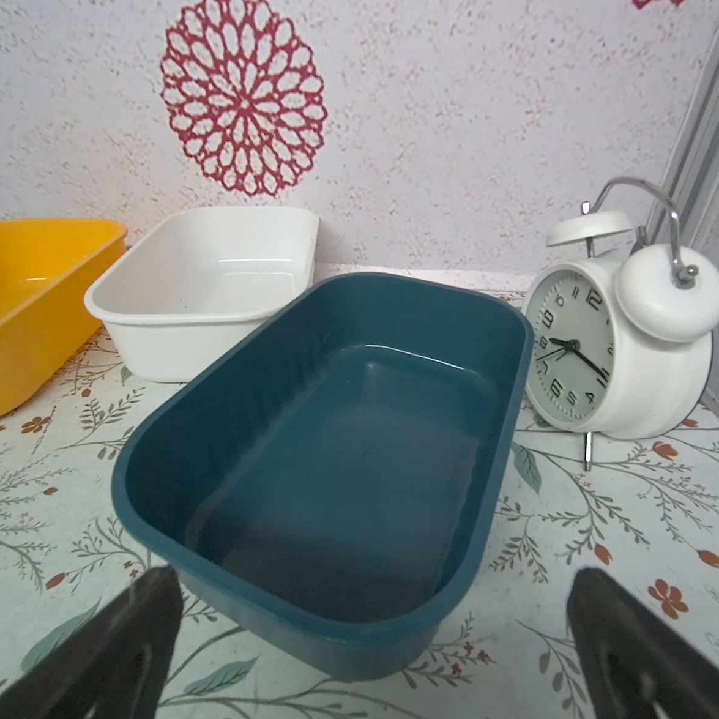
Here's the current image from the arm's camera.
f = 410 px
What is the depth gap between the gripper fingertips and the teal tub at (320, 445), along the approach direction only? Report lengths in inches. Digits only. 6.4
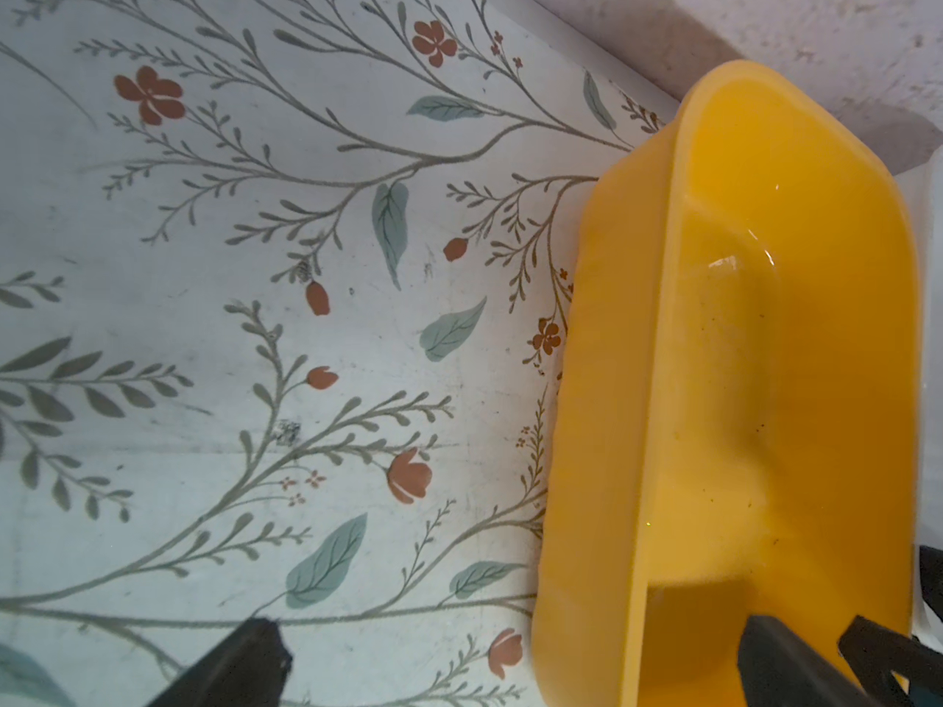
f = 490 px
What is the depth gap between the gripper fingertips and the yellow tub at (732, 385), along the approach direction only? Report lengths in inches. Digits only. 5.8
